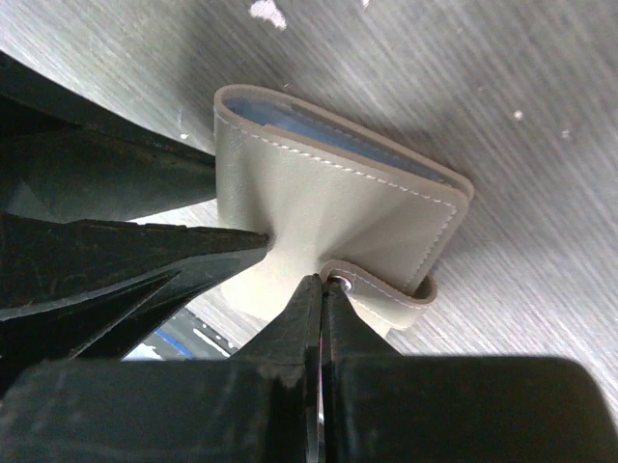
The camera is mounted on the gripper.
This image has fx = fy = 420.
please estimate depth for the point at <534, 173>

Roughly 105 mm

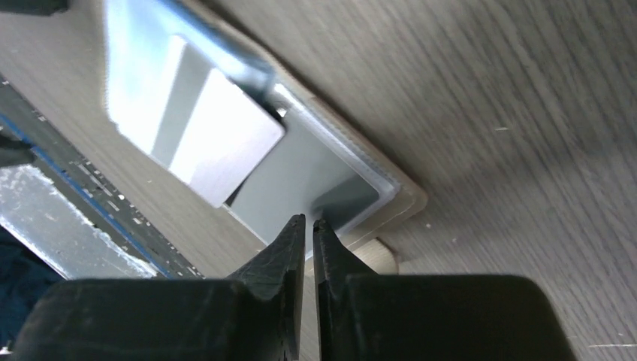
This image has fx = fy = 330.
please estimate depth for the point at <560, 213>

Roughly 106 mm

